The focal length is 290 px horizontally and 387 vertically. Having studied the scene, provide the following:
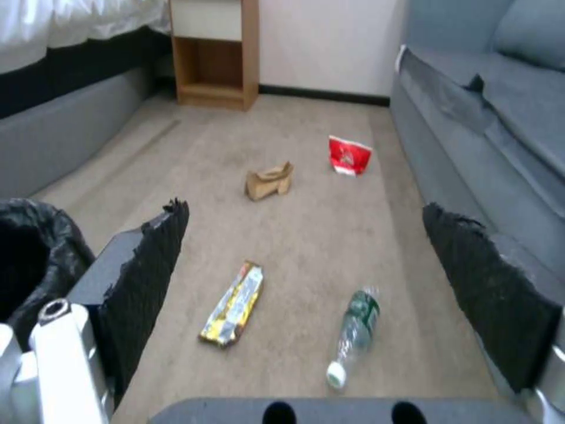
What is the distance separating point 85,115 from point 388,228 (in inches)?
43.50

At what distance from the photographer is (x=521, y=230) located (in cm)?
45.9

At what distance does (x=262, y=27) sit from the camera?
5.526ft

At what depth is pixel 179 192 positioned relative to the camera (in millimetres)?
945

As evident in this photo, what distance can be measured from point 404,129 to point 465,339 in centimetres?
87.0

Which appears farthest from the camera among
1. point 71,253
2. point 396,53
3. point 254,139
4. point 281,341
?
point 396,53

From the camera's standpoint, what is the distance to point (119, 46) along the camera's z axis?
1.223 meters

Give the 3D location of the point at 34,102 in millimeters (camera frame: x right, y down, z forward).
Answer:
(-771, -255, 881)

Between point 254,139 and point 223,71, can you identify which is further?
point 223,71

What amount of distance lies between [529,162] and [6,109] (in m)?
1.237

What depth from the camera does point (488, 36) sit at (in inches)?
52.69

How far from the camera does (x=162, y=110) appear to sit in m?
1.525

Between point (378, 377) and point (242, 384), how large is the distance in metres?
0.242

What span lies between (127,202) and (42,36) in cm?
41.5

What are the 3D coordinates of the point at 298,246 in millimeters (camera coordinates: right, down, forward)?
(41, 69, 770)

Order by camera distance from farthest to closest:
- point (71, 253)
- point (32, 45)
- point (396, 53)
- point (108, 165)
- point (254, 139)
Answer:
point (396, 53) > point (254, 139) > point (108, 165) > point (32, 45) > point (71, 253)

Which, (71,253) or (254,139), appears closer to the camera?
(71,253)

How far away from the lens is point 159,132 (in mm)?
1311

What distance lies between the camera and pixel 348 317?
533 mm

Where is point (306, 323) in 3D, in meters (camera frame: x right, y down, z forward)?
(0.048, 0.173, 0.594)

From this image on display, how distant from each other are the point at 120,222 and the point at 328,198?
2.065 ft

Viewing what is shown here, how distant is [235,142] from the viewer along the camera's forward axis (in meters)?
1.259

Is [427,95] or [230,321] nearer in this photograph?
[230,321]
